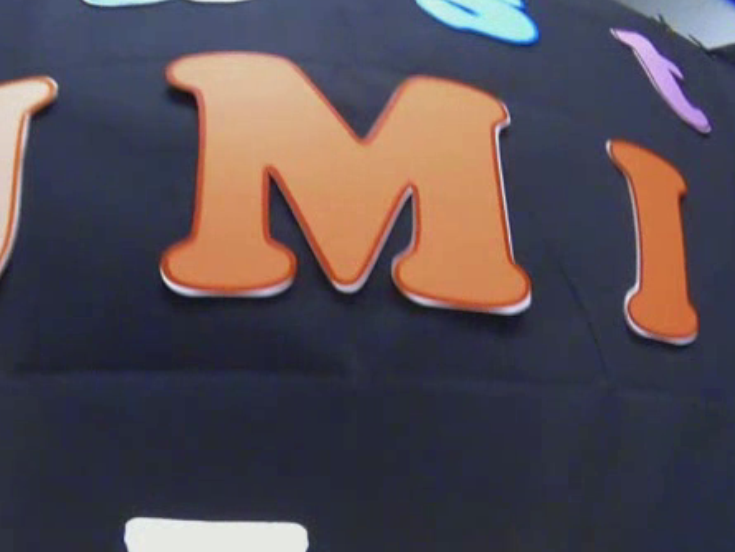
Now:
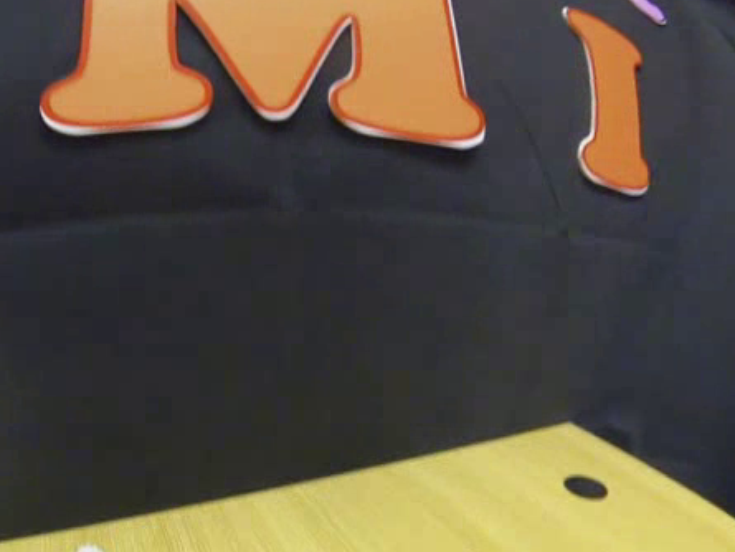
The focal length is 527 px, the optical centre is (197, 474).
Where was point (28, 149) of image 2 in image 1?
[150, 301]
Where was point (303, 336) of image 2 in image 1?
[363, 487]
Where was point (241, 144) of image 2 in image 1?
[319, 312]
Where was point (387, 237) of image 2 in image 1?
[441, 400]
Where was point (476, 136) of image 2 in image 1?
[522, 301]
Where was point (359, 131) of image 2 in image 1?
[417, 302]
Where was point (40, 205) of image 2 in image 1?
[155, 355]
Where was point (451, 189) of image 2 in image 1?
[500, 354]
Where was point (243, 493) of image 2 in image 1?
out of view
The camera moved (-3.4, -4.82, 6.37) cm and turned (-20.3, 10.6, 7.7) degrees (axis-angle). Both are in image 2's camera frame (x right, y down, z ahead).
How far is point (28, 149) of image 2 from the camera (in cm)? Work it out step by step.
Match in image 1: (150, 301)
Lens distortion: too large to triangulate
Depth by eye ≈ 31.4 cm
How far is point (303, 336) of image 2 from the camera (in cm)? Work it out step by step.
Match in image 1: (363, 487)
Lens distortion: too large to triangulate
Depth by eye ≈ 46.0 cm
